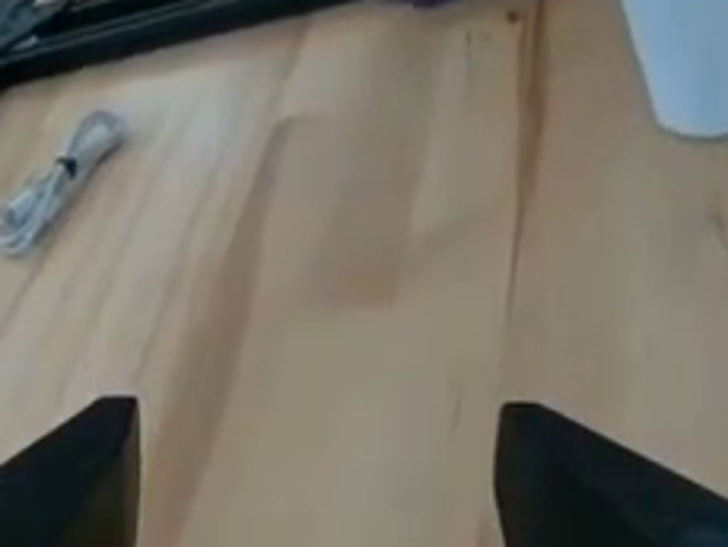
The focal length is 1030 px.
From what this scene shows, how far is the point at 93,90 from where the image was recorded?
67.9cm

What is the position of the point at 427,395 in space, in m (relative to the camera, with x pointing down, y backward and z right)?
(0.045, -0.386, 0.022)

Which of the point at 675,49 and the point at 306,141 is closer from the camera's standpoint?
the point at 675,49

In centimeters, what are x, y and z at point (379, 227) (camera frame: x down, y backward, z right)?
(-2.1, -46.9, 0.6)

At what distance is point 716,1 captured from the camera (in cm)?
40.3

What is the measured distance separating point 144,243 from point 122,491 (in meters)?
0.445

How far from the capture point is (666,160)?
0.440 metres

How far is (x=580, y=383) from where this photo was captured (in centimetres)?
36.9

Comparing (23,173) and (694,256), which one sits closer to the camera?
(694,256)

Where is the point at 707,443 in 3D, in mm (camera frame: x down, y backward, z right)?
(53, -335, 106)

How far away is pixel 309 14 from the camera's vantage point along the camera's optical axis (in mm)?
650

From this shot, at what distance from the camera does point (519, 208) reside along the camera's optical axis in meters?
0.447

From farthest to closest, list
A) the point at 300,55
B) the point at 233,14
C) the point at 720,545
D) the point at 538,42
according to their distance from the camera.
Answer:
the point at 233,14
the point at 300,55
the point at 538,42
the point at 720,545

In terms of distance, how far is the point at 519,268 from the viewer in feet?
1.380

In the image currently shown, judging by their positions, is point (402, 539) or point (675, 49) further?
point (675, 49)

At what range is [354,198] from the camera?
0.492 m

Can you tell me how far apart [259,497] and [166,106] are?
324 mm

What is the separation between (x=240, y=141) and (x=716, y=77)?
250 millimetres

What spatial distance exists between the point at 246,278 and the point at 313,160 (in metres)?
0.085

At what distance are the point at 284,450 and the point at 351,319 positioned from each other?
0.222ft

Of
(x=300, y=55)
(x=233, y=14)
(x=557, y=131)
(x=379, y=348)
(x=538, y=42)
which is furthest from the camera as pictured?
(x=233, y=14)

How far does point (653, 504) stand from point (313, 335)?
1.149ft

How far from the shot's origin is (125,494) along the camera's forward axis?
92mm
